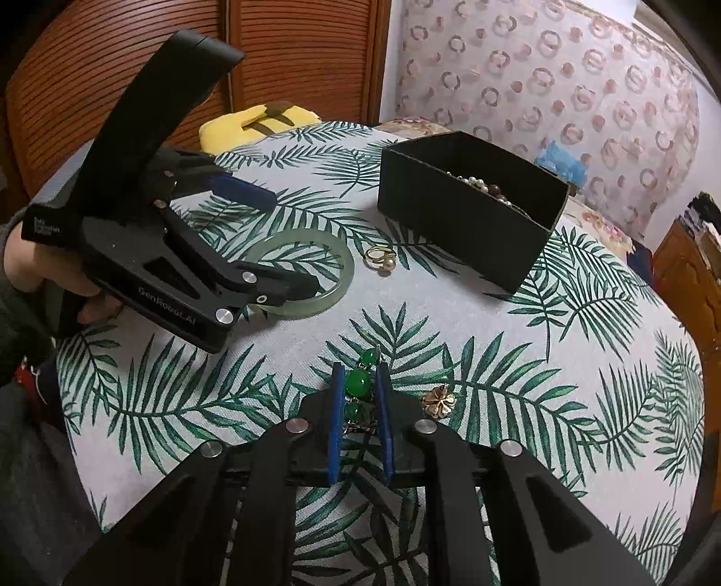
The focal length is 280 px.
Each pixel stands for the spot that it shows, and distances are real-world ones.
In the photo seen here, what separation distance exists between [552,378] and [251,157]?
0.374 m

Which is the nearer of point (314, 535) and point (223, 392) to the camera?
point (314, 535)

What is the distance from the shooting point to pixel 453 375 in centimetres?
13.4

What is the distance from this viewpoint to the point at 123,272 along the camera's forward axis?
7.2 centimetres

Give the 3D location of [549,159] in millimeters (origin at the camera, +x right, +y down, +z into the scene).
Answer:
(1292, -981, 1368)

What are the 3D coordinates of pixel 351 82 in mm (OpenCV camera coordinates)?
(-33, -994, 954)

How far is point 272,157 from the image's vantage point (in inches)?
11.49

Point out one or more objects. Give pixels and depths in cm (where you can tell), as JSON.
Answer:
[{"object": "slatted wooden door", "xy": [293, 59]}, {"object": "green stone pendant", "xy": [358, 383], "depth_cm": 12.3}]

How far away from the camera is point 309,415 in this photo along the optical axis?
0.086 metres

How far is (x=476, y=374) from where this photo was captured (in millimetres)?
134

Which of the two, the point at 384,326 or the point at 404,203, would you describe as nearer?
the point at 384,326

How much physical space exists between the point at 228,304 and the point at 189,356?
2.38 inches

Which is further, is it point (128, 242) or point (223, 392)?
point (223, 392)

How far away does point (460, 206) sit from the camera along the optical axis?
16.1cm

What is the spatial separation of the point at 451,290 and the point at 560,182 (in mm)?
163

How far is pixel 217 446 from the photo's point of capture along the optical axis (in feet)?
0.218

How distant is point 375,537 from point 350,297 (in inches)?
5.01

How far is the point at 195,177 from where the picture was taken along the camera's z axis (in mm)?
139
